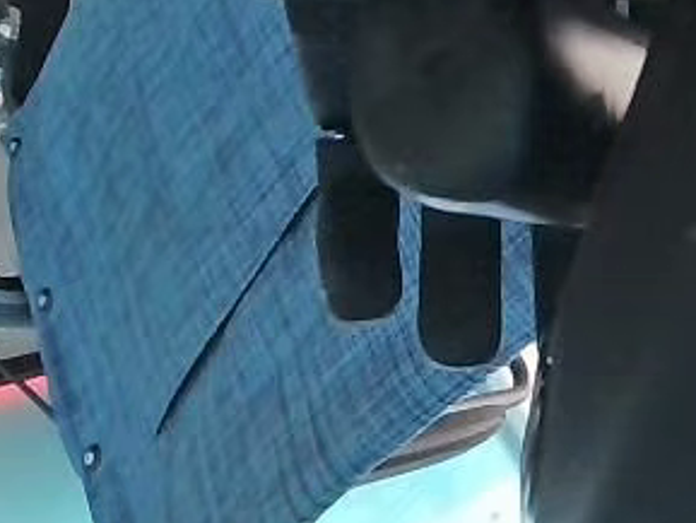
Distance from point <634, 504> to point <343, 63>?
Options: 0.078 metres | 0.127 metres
0.078 metres

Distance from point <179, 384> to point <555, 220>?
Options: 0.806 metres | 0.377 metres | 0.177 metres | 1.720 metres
0.377 metres

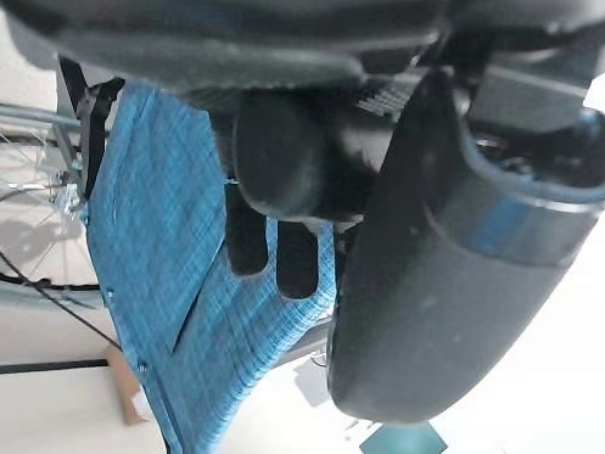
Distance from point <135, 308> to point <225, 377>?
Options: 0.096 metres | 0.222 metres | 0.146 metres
0.222 metres

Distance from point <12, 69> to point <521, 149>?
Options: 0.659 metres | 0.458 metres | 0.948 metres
0.948 metres

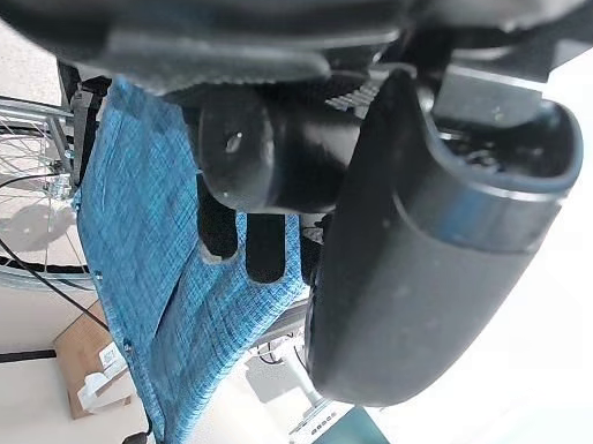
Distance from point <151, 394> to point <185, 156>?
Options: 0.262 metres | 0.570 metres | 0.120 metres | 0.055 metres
0.262 metres

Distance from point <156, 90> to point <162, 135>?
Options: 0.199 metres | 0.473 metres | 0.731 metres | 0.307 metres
0.307 metres

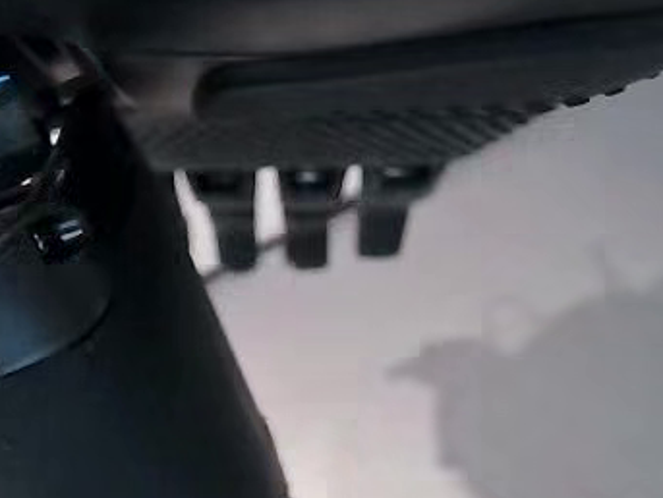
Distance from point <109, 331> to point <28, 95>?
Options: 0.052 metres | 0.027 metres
0.027 metres

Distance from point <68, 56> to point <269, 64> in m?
0.022 metres.

